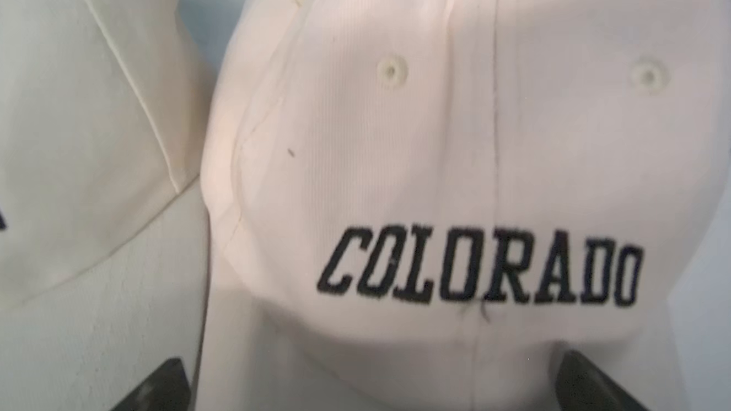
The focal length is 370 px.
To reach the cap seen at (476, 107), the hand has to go right.
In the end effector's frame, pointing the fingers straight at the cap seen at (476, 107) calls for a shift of 2.8 cm right and 5.6 cm up.
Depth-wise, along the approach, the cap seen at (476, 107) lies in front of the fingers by 2.7 cm.
